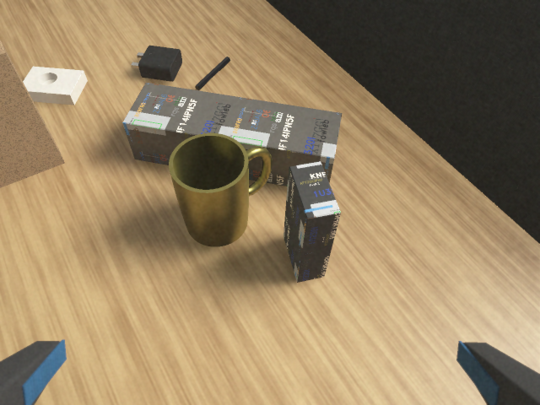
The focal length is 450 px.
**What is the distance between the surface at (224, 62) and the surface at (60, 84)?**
21.5 centimetres

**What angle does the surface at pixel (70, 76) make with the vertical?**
90°

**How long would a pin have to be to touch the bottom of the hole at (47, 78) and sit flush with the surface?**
1.1 centimetres

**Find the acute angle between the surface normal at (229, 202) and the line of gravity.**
90°

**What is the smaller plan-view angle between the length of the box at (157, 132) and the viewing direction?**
79°

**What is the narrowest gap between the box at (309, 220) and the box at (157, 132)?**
5.3 centimetres

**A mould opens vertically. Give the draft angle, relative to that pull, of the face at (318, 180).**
90°

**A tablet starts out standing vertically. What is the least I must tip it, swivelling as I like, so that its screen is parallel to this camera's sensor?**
54°

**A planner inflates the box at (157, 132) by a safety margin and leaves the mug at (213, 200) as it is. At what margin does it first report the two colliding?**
1.1 centimetres

